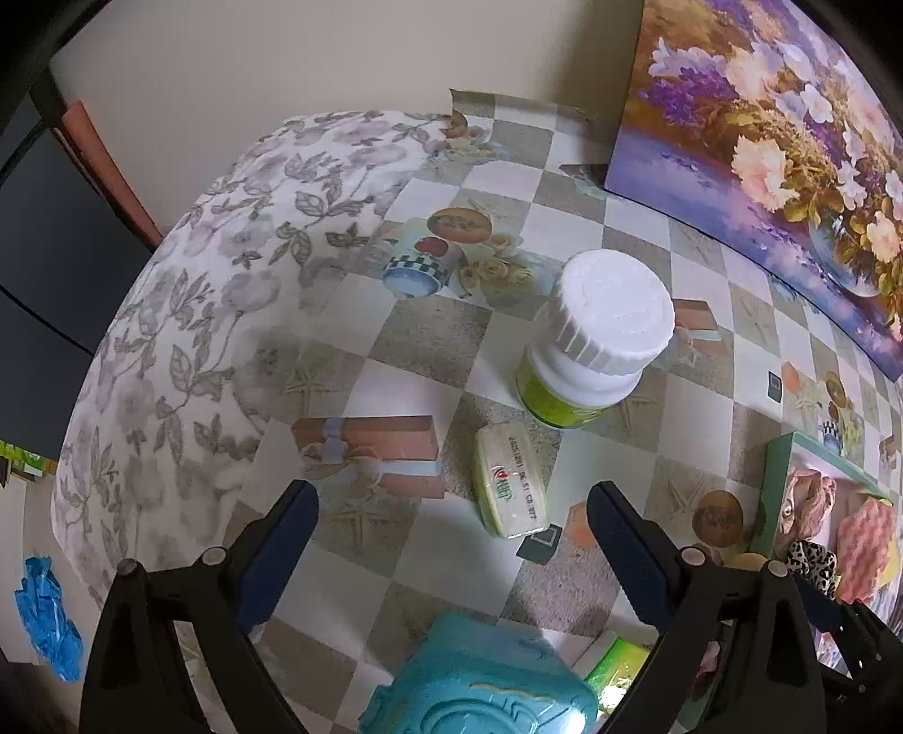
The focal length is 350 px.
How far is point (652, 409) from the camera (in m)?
0.202
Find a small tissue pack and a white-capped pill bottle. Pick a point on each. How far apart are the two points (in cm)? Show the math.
Small tissue pack: at (511, 480), depth ~ 13.2 cm
White-capped pill bottle: at (587, 345), depth ~ 11.2 cm
Gap in the image plane ~ 5.6 cm
Depth gap = 13.2 - 11.2 = 2.0 cm
Total distance = sqrt(gap in the image plane**2 + depth gap**2) = sqrt(5.6**2 + 2.0**2) = 5.9 cm
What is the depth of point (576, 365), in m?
0.128
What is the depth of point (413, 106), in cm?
34.0
